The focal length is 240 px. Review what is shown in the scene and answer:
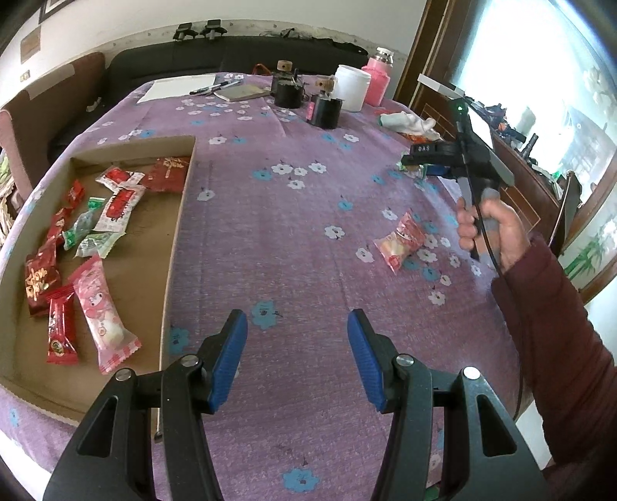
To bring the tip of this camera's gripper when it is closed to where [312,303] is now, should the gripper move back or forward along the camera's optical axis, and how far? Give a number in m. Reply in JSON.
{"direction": "forward", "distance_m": 0.058}

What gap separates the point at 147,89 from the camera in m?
0.441

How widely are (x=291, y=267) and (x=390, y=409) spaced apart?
0.154 metres

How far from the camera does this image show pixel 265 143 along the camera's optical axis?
32.0 cm

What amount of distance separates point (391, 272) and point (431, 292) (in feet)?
0.168

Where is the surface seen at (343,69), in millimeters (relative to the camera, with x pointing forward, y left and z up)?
(416, -106, 415)

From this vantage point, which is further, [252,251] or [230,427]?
[252,251]

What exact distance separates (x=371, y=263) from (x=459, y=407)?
0.180 meters

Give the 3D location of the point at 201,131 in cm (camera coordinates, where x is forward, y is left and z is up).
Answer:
(31.9, 15.1, 19.1)

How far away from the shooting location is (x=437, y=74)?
0.988 m

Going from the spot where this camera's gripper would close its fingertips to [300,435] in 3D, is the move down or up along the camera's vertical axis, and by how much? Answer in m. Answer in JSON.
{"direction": "down", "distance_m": 0.087}

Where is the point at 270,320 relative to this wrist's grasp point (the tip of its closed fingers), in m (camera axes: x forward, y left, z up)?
(0.043, 0.020, -0.016)

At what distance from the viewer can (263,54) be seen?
3.534 feet

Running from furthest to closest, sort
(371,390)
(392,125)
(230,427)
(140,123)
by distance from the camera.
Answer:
(392,125), (140,123), (230,427), (371,390)

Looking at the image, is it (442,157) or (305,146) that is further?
(305,146)

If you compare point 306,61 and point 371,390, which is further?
point 306,61

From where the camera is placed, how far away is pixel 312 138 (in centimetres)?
35.3

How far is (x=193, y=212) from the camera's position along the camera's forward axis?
0.731 feet

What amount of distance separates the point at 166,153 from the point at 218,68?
132.8cm

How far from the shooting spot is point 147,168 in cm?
24.2

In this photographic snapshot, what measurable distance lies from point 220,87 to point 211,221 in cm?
45.7

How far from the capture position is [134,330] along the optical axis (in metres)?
0.142

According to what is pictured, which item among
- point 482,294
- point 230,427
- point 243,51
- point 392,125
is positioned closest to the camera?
point 230,427

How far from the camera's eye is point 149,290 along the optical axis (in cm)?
16.4

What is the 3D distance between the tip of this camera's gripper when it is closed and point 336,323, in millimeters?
63

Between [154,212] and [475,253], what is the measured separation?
0.355 meters

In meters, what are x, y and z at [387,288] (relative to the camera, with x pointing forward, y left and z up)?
(0.211, -0.085, -0.033)
